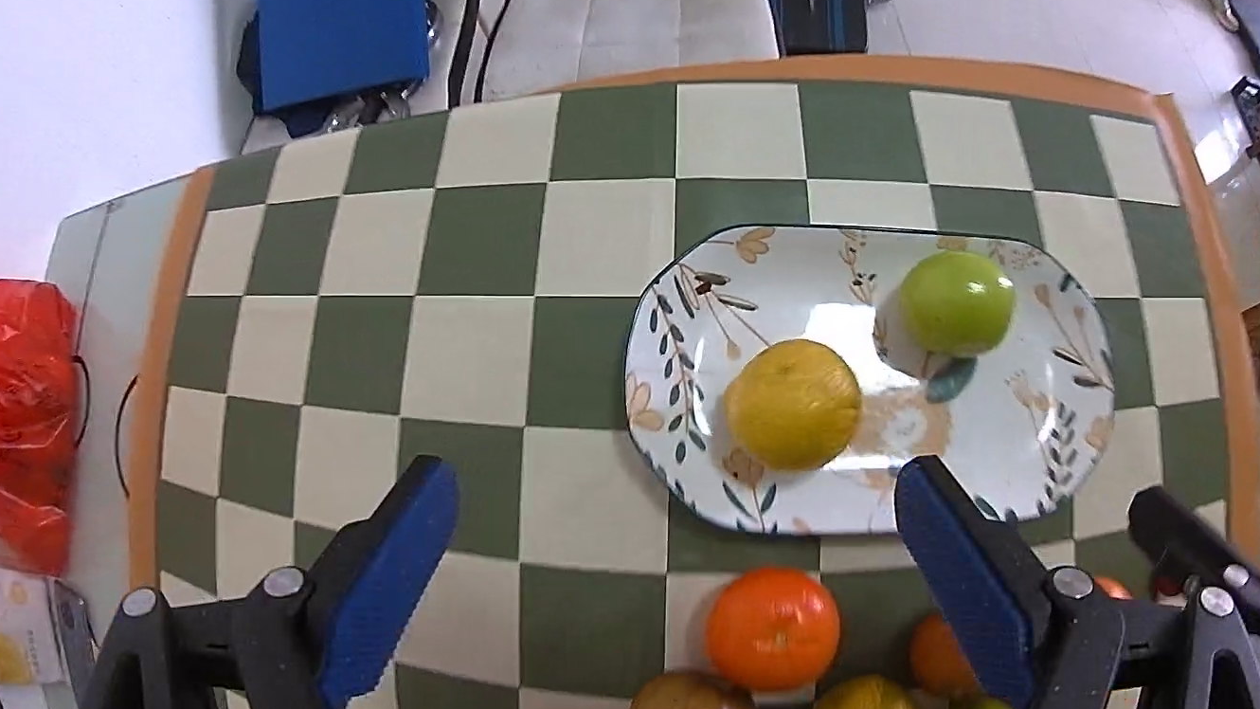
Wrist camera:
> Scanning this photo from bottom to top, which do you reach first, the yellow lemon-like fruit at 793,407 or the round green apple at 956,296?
The yellow lemon-like fruit
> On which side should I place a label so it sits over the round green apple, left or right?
Right
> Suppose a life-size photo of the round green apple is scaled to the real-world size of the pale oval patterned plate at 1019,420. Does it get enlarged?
Yes
